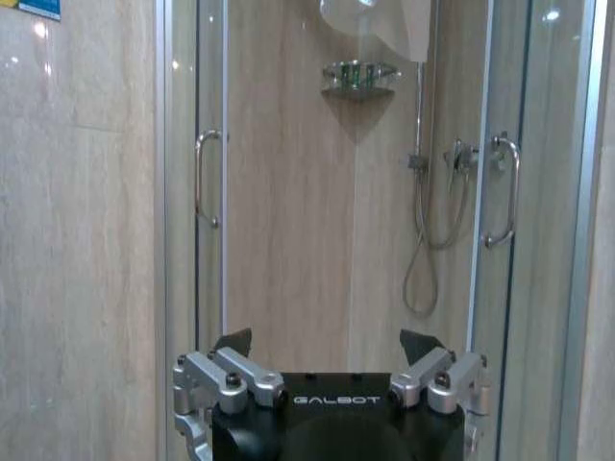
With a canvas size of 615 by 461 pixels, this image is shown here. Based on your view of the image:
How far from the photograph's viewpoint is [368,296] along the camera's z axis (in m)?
1.400

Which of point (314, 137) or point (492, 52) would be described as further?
point (314, 137)

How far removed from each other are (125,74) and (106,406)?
77.2cm

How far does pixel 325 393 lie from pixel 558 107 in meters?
0.986

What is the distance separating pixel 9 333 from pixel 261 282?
0.741 meters

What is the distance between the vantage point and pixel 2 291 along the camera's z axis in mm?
824

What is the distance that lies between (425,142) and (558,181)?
0.419 m

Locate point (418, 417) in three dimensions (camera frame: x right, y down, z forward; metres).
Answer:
(0.042, 0.053, 0.121)

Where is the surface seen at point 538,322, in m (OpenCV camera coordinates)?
(0.631, 0.182, 0.863)

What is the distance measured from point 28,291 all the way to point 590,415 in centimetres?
148.8

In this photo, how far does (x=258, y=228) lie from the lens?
4.001ft

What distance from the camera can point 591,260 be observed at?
0.754 m

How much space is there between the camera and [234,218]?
1.115 meters

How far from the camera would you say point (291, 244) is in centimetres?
130.7

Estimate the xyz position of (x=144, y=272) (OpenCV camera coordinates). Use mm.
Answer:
(-537, 90, 1003)

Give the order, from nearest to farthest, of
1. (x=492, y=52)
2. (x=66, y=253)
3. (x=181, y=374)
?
(x=181, y=374) → (x=492, y=52) → (x=66, y=253)

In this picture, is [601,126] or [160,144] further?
[160,144]

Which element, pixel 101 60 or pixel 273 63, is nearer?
pixel 101 60

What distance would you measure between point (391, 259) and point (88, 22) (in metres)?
1.175

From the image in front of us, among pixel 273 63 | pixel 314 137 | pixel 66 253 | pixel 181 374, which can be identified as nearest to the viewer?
pixel 181 374

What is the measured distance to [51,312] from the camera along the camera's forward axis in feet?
2.888

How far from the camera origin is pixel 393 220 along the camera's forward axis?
1284 millimetres

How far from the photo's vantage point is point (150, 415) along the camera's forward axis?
1034 mm
